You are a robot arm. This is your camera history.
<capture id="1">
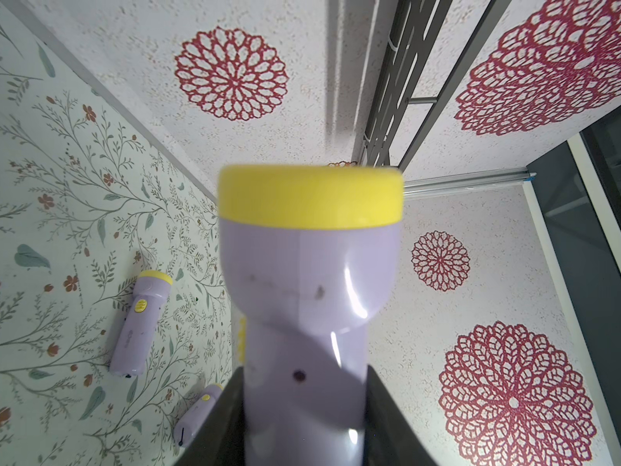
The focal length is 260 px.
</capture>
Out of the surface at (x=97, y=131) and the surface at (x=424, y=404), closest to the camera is the surface at (x=97, y=131).
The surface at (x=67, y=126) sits 27.8cm from the camera.
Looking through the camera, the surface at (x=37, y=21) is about 26.0cm away.
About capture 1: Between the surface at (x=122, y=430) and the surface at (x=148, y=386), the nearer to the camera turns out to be the surface at (x=122, y=430).
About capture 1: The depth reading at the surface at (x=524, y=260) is 75.1cm.
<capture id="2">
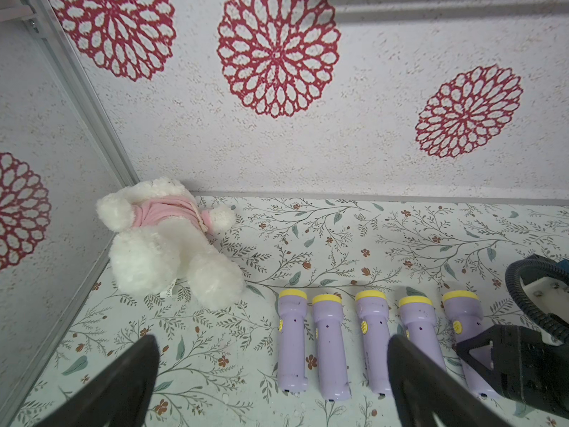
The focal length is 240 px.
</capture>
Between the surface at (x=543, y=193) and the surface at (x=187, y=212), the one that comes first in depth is the surface at (x=187, y=212).
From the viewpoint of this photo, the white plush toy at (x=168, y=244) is 28.8cm away.
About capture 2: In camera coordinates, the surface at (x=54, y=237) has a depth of 42.2cm.
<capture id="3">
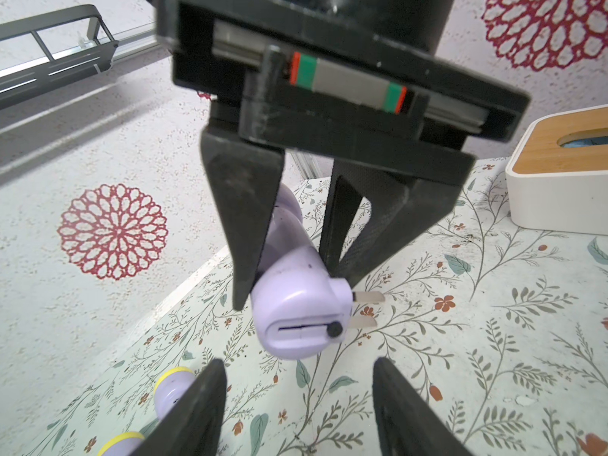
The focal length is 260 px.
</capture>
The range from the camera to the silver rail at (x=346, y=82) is 6.0cm.
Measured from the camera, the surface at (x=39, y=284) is 41.5cm away.
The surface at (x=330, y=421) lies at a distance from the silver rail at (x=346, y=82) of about 23.8cm.
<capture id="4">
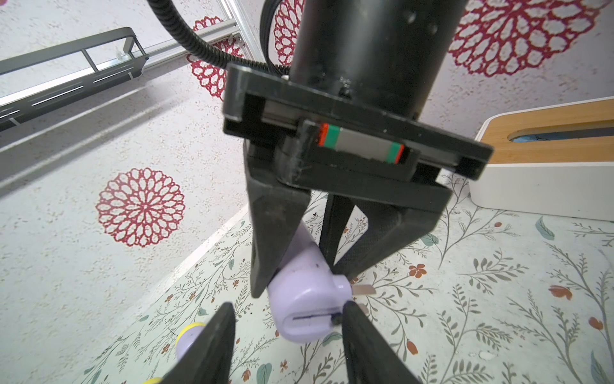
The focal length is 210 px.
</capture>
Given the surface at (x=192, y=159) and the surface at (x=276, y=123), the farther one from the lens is the surface at (x=192, y=159).
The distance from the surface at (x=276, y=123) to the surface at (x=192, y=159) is 53.6cm.
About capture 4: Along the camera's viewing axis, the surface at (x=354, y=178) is 7.1cm out.
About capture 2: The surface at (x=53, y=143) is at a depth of 40.3cm.
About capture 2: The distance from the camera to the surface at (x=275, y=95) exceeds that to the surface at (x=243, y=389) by 12.5cm.
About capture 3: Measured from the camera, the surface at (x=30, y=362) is 41.4cm away.
